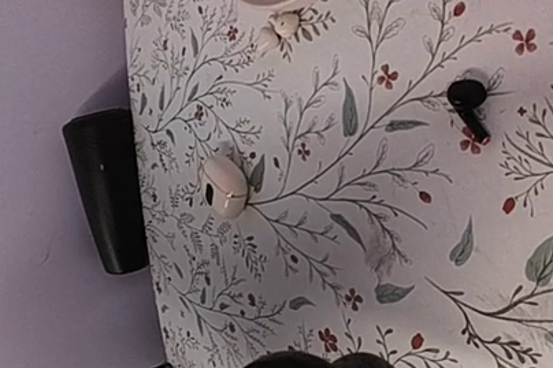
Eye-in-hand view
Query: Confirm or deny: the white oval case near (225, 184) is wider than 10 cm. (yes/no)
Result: No
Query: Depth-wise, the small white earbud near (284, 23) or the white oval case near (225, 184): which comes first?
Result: The small white earbud
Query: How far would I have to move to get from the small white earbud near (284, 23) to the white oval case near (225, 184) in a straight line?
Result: Around 13.4 cm
